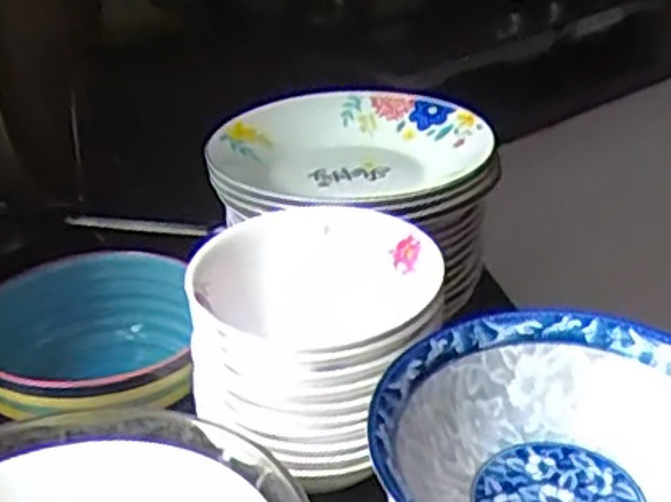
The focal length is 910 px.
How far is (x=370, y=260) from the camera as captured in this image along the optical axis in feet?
1.728

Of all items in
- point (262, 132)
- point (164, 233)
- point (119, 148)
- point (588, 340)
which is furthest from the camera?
point (119, 148)

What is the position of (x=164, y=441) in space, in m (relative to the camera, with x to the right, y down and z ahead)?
(-0.088, 0.098, 0.471)

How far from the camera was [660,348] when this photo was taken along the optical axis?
0.448 m

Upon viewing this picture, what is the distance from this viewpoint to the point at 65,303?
621mm

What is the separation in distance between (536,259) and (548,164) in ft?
0.553

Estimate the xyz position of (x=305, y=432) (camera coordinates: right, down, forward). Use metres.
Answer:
(-0.015, 0.093, 0.466)

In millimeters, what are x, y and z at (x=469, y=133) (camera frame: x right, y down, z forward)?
(97, -85, 652)

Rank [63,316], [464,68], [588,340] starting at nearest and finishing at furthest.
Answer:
1. [588,340]
2. [63,316]
3. [464,68]

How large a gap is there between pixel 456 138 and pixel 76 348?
30.3 centimetres

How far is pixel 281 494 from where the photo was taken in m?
0.434

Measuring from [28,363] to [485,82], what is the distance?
2.232ft

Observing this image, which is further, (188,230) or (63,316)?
(188,230)

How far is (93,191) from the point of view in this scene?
127.5 centimetres

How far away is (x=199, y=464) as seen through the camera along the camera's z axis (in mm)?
463

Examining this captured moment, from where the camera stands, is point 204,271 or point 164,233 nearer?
point 204,271

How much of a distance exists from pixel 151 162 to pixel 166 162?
19 millimetres

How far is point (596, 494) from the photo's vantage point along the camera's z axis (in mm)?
422

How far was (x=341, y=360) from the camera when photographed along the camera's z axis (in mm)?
443

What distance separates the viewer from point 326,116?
0.707 m

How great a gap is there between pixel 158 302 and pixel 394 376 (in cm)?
25.9

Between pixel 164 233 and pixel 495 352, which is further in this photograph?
pixel 164 233

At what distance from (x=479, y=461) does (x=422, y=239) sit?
0.132 metres
